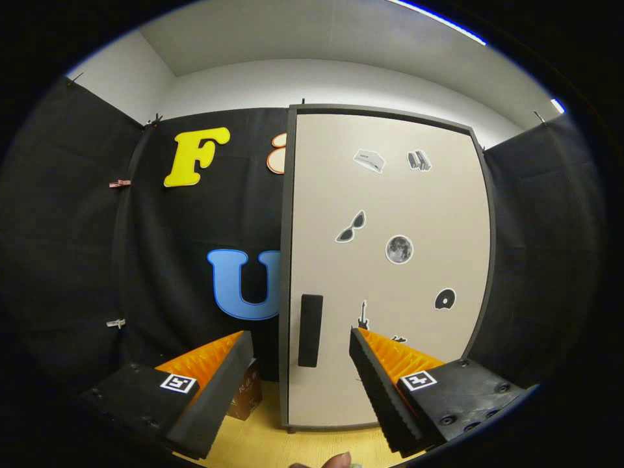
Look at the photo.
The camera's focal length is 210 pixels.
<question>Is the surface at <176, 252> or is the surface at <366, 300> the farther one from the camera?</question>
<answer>The surface at <176, 252> lies farther out.</answer>
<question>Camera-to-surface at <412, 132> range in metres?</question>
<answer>Approximately 0.317 m.</answer>
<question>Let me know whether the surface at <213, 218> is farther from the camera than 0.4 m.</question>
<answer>Yes</answer>
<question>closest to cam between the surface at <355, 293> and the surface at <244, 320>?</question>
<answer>The surface at <355, 293>, I think.</answer>
